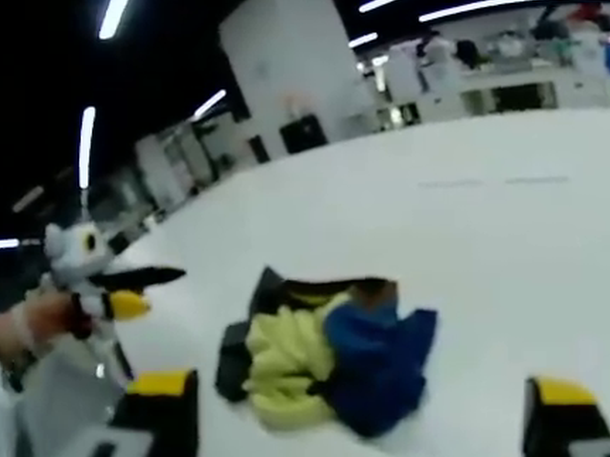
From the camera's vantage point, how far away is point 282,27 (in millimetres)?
2543

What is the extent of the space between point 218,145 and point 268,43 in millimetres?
3243

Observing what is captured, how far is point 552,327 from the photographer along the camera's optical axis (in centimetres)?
17.4

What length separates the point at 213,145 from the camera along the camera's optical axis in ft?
18.606

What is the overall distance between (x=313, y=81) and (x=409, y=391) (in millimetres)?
3063

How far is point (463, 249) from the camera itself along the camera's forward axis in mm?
326

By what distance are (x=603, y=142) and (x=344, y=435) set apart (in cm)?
73.4

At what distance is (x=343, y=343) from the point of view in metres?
0.196

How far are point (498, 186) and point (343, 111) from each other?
9.401ft

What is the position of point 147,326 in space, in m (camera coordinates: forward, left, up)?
(0.514, 0.323, -0.188)

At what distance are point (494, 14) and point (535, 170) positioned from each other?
6.341 meters

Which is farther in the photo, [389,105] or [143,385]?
[389,105]

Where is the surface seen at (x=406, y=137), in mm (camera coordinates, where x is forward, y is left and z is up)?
(977, -354, 327)

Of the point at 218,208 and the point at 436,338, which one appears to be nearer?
the point at 436,338

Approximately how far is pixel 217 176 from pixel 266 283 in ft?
19.464

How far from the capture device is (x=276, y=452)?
197 millimetres

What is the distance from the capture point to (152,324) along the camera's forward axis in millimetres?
511

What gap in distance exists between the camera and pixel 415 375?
190 millimetres

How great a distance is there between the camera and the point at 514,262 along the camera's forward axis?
0.863 ft

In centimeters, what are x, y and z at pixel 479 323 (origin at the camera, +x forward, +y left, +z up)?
(22.4, -15.4, -8.6)

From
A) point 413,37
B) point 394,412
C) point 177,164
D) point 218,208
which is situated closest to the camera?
point 394,412

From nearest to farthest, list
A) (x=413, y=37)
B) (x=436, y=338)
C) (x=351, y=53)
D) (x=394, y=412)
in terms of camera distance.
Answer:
1. (x=394, y=412)
2. (x=436, y=338)
3. (x=351, y=53)
4. (x=413, y=37)

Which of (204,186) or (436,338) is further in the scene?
(204,186)
